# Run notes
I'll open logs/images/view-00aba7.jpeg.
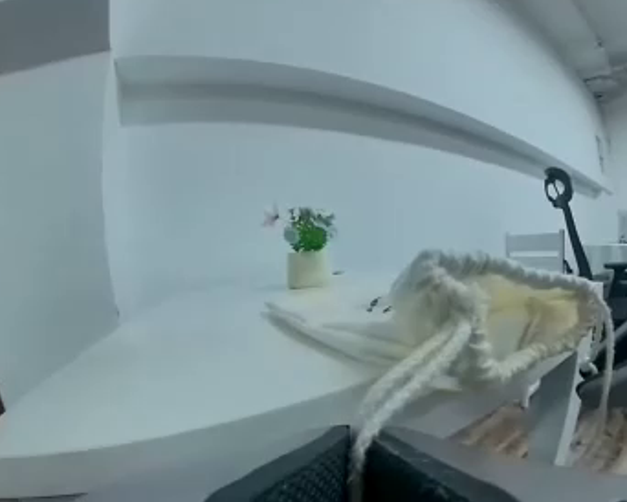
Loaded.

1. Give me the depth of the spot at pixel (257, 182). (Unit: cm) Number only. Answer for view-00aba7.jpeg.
98.9
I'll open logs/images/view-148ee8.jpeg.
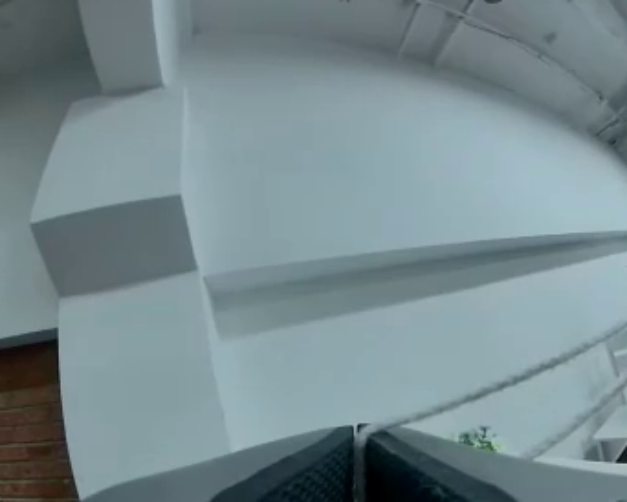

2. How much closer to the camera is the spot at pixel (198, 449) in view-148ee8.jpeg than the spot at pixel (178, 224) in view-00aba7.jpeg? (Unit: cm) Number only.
35.9
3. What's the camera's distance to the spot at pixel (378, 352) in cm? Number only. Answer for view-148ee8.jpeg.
89.0
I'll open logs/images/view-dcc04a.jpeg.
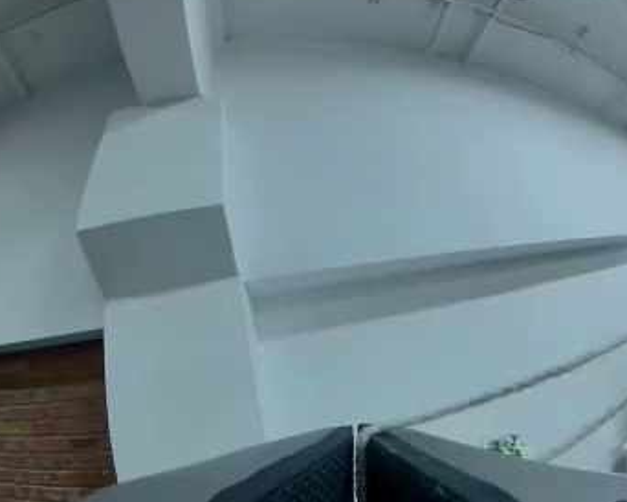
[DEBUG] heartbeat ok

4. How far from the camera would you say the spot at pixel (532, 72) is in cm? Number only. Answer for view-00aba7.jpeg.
171.9
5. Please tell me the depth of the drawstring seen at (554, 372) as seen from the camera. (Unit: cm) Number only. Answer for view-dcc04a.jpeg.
86.0
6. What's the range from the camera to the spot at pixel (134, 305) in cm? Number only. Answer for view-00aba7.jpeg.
77.2
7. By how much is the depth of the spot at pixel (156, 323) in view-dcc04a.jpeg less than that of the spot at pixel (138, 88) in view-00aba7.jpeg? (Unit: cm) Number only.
14.2
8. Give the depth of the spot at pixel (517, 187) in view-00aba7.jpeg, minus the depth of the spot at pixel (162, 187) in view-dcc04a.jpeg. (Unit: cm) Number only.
99.5
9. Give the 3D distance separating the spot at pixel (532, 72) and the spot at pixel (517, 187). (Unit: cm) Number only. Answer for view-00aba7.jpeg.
108.7
